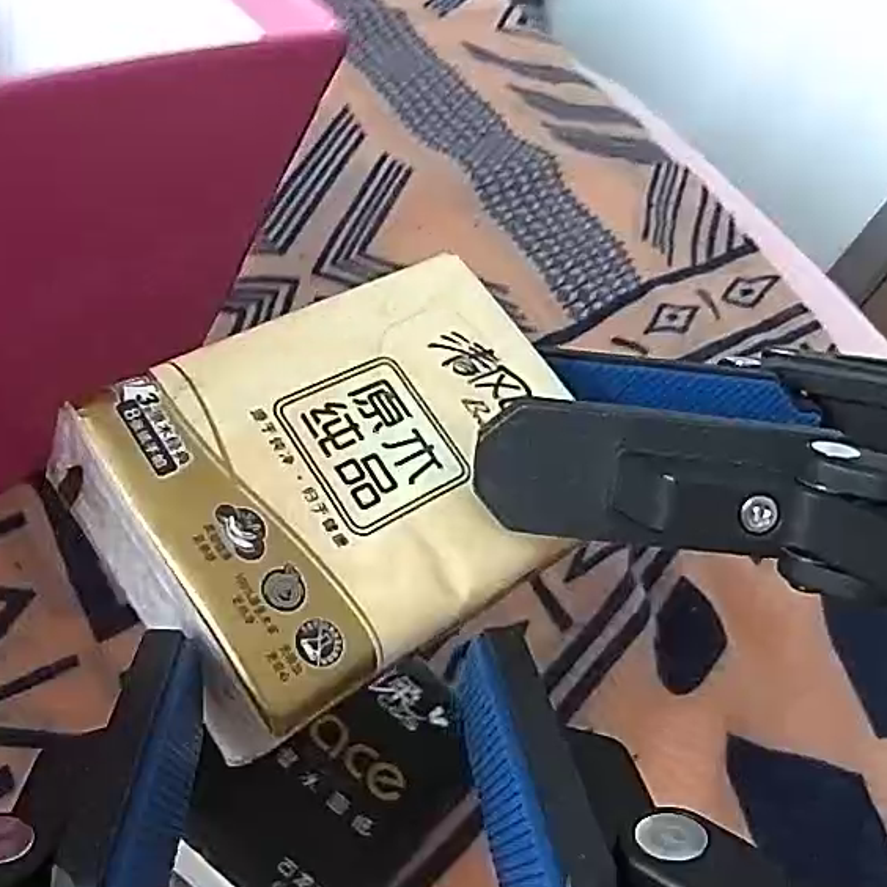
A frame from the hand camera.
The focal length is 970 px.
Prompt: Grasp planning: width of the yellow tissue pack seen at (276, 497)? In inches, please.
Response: 2.0 in

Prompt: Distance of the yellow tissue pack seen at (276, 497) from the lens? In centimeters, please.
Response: 13.0 cm

